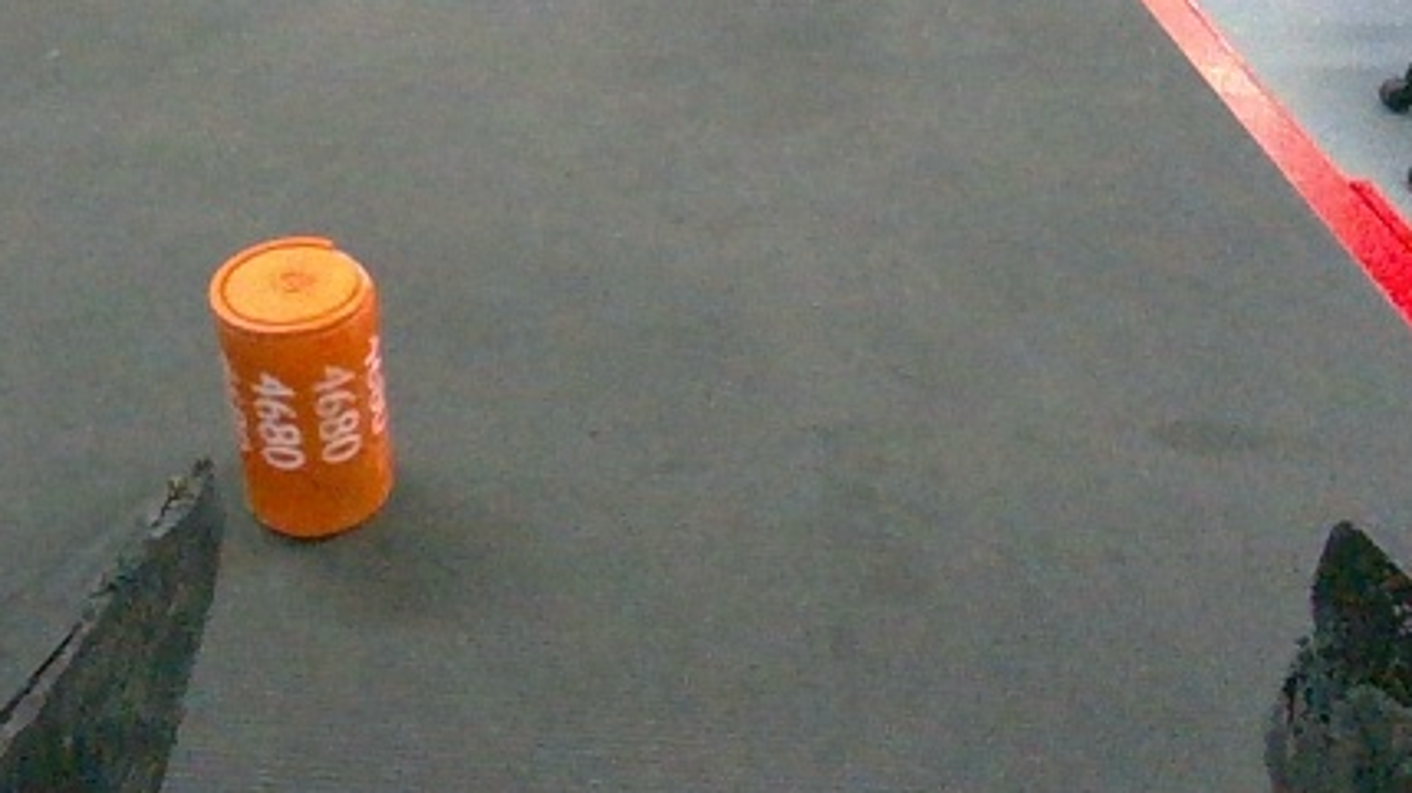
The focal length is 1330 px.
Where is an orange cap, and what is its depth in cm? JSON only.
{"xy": [301, 389], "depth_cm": 36.7}
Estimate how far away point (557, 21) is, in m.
0.763
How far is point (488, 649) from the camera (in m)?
0.366
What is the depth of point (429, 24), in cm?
75.4
